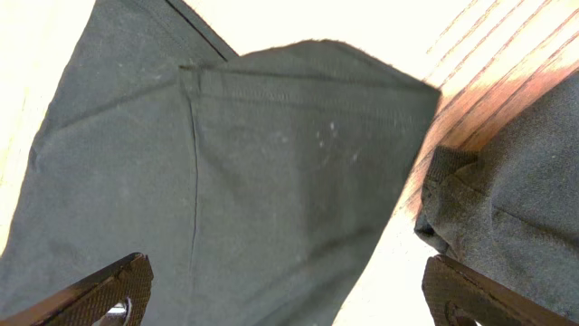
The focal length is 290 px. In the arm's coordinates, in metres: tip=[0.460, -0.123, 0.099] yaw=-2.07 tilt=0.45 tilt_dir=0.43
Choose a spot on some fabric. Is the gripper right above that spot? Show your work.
Fabric: pixel (498, 221)
Spot straight below the gripper: (346, 191)
Error right in the picture ≈ 0.074 m
Error up in the picture ≈ 0.004 m
Picture right, in the arm's axes = (cos(yaw), sin(yaw)) = (cos(-2.07), sin(-2.07)) = (-0.479, -0.878)
Picture up, in the arm's axes = (-sin(yaw), cos(yaw)) = (0.878, -0.479)
Move = error right × picture right + error up × picture up = 0.074 × (-0.479, -0.878) + 0.004 × (0.878, -0.479) = (-0.032, -0.067) m
New position = tip + move = (0.460, -0.123) + (-0.032, -0.067) = (0.428, -0.190) m
Length of the move = √((-0.032)² + (-0.067)²) = 0.074 m
Lined up (within 0.02 m)? 0.074 ≥ 0.02, so no
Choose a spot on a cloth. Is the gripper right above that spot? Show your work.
Cloth: pixel (220, 162)
Spot straight below the gripper: (346, 191)
Error right in the picture ≈ -0.098 m
Error up in the picture ≈ 0.013 m
Picture right, in the arm's axes = (cos(yaw), sin(yaw)) = (cos(-2.07), sin(-2.07)) = (-0.479, -0.878)
Picture up, in the arm's axes = (-sin(yaw), cos(yaw)) = (0.878, -0.479)
Move = error right × picture right + error up × picture up = -0.098 × (-0.479, -0.878) + 0.013 × (0.878, -0.479) = (0.058, 0.080) m
New position = tip + move = (0.460, -0.123) + (0.058, 0.080) = (0.518, -0.043) m
Length of the move = √(0.058² + 0.080²) = 0.099 m
Lined up (within 0.02 m)? 0.099 ≥ 0.02, so no
